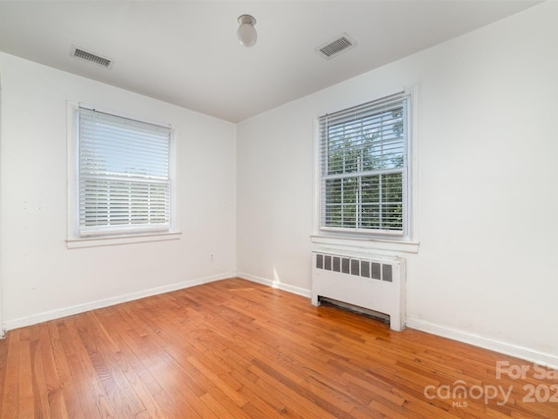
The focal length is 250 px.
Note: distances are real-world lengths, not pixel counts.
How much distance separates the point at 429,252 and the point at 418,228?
0.84 ft

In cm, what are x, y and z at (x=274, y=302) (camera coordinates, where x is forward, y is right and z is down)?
(327, -6, 120)

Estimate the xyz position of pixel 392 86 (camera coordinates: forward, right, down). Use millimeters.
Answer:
(2693, 1215, -1306)

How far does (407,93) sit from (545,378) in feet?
8.46

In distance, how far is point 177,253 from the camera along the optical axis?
12.6 feet

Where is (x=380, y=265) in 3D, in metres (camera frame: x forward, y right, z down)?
(2.60, 1.04, 0.58)

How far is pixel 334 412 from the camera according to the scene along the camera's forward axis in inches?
59.2

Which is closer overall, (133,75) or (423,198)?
(423,198)

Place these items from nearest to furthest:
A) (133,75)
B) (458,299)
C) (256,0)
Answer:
1. (256,0)
2. (458,299)
3. (133,75)

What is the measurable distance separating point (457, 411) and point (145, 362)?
2.18m

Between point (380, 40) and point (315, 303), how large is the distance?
2.89 m

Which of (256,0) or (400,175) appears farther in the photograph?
(400,175)

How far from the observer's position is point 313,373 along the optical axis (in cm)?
187

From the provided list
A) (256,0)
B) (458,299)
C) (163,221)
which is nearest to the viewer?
(256,0)

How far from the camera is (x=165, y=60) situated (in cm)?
268

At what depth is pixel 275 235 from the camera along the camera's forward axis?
3.94 m

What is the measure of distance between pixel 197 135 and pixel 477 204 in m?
3.74

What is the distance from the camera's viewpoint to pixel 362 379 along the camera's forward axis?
5.87 ft

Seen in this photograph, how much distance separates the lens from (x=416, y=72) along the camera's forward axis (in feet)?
8.33

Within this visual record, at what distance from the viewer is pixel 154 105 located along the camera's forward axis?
142 inches

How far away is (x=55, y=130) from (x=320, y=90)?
3125 mm

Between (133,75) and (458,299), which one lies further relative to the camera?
(133,75)

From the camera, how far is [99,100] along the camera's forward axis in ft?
10.3
